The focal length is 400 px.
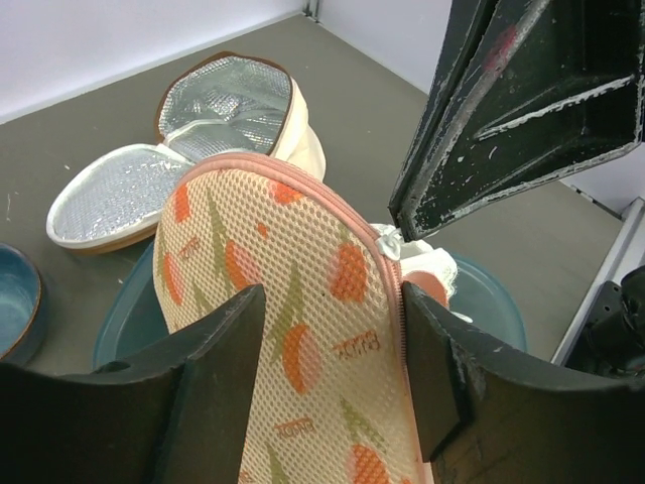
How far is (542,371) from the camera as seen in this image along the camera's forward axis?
0.067m

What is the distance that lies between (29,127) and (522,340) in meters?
0.647

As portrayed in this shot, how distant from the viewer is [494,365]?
0.073m

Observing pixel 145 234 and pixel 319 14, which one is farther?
pixel 319 14

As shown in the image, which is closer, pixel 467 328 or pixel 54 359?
pixel 467 328

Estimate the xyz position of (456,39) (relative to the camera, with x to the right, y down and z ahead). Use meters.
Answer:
(0.040, -0.064, 0.122)

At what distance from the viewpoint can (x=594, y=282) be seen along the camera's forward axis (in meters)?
0.523

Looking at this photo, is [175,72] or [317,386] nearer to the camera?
[317,386]

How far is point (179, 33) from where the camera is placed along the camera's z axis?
663 millimetres

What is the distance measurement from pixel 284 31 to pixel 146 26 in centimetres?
25.7

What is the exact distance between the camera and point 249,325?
0.122 m

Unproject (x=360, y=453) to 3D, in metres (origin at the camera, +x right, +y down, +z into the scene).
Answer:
(0.012, 0.079, 0.147)

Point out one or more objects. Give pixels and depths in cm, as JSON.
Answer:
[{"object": "laundry bag", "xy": [303, 332], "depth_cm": 15.0}]

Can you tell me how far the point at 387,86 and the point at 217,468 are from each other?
71.2cm

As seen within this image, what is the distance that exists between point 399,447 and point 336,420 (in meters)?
0.025

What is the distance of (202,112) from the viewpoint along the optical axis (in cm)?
52.5

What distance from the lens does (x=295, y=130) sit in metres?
0.419

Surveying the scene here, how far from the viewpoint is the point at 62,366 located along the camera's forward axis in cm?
36.3
